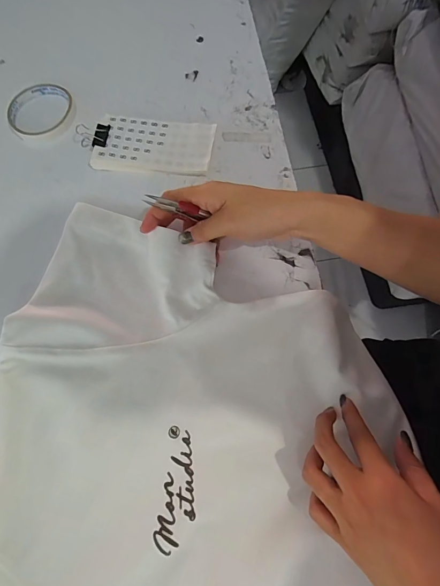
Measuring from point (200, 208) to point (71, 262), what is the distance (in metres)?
0.159

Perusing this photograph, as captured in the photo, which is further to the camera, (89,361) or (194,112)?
(194,112)

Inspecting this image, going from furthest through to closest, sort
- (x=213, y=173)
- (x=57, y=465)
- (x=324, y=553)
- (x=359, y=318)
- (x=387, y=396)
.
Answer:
(x=359, y=318) → (x=213, y=173) → (x=387, y=396) → (x=57, y=465) → (x=324, y=553)

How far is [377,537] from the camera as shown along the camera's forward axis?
22.7 cm

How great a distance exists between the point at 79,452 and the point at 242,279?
23.2cm

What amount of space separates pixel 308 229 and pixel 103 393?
25.0 cm

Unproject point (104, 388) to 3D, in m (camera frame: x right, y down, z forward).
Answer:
(-0.112, 0.093, 0.329)

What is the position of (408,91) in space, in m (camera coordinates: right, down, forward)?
(0.510, -0.546, 0.964)

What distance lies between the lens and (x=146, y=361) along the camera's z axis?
1.101 feet

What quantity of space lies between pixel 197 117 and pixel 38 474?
44.2cm

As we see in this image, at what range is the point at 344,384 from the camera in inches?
12.95

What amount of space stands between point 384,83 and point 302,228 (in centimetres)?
102.3

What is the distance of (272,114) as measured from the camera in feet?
1.481

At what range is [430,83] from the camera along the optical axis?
927mm

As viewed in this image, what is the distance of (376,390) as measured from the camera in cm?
34.7

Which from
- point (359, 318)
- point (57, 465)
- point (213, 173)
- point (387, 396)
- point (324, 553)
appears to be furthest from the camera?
point (359, 318)

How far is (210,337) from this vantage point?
0.342 m

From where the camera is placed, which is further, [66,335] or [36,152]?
[36,152]

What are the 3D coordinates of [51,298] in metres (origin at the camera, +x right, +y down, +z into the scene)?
(-0.179, 0.006, 0.359)

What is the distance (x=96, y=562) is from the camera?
0.281 metres

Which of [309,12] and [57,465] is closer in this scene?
[57,465]

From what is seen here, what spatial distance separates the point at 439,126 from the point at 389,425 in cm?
89.1

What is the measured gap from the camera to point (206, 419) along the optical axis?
0.324 metres
